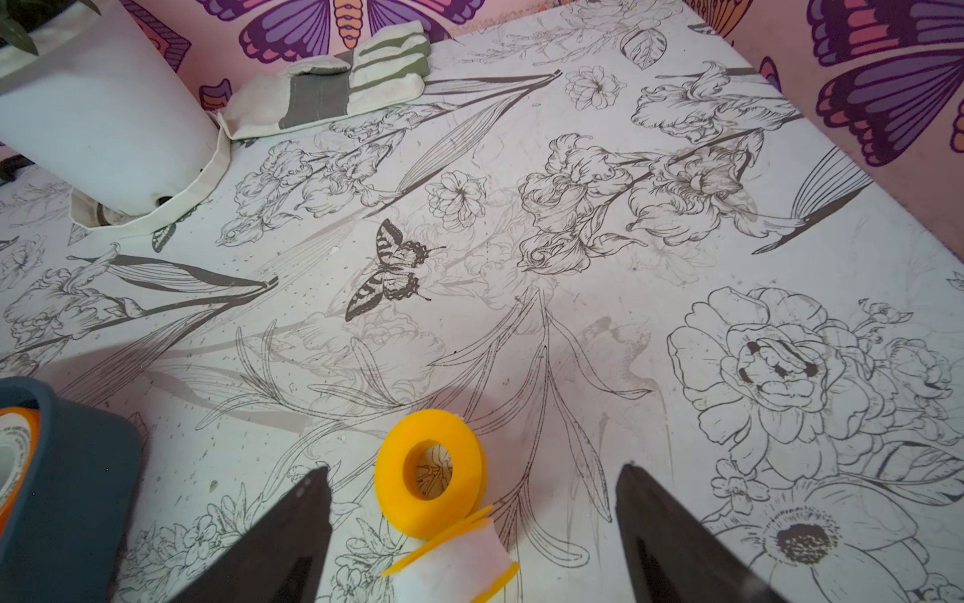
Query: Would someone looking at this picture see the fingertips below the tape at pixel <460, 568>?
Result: no
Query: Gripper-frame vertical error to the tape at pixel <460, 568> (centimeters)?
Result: 6.4 down
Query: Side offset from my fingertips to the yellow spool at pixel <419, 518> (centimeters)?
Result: 2.8 to the left
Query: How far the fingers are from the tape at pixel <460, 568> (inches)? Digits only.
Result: 2.6
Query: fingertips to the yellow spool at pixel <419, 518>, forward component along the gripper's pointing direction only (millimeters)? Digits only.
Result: 43
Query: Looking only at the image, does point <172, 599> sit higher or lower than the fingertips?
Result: lower
